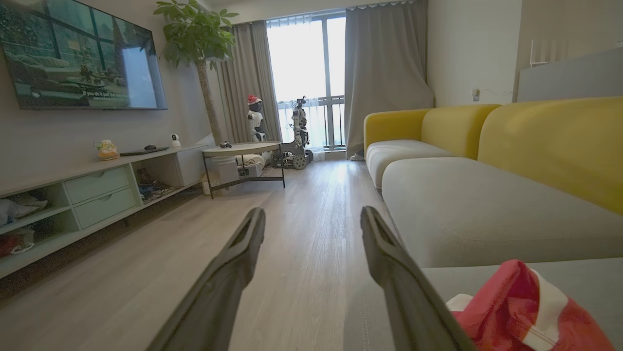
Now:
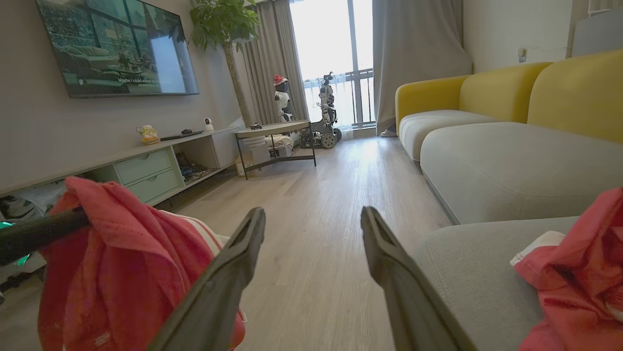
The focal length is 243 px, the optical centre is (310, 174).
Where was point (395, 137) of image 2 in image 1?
[363, 162]
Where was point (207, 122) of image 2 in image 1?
[174, 138]
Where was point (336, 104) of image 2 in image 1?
[308, 127]
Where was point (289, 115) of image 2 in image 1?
[261, 134]
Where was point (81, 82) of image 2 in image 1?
[34, 93]
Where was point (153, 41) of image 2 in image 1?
[121, 54]
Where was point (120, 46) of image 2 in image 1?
[83, 58]
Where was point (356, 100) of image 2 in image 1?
[328, 124]
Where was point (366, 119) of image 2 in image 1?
[337, 142]
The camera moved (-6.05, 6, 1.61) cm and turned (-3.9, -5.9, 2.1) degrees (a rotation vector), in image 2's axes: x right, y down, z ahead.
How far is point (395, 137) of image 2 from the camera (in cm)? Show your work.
Same point in image 1: (363, 162)
Lens distortion: small
Corrected for the turn = (363, 162) rotated by (3.9, 5.9, -2.1) degrees = (390, 142)
Parallax in x = 390 - 395 = -5 px, too small to triangulate
Depth ~ 329.4 cm
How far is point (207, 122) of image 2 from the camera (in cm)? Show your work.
Same point in image 1: (174, 138)
Lens distortion: small
Corrected for the turn = (174, 138) rotated by (3.9, 5.9, -2.1) degrees = (202, 128)
Parallax in y = 128 - 122 = 6 px, too small to triangulate
Depth ~ 254.1 cm
